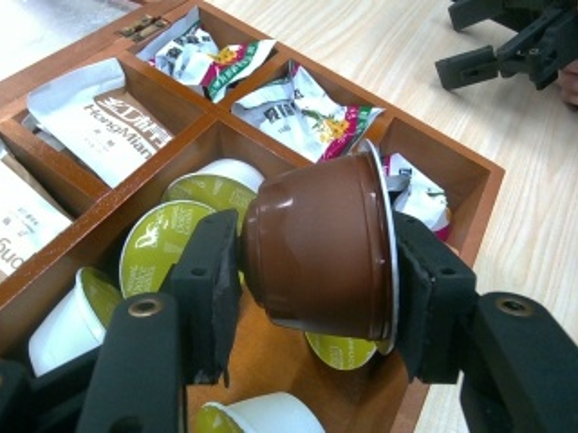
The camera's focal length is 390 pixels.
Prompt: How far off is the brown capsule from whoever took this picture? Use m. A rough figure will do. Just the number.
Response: 0.09

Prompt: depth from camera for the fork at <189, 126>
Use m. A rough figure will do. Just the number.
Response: not in this picture

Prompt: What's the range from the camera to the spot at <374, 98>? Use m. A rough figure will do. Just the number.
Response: 0.21

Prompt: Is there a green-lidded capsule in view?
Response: yes

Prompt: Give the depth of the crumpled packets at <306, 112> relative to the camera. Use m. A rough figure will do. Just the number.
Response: 0.20

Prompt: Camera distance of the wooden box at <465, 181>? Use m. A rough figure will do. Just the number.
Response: 0.21

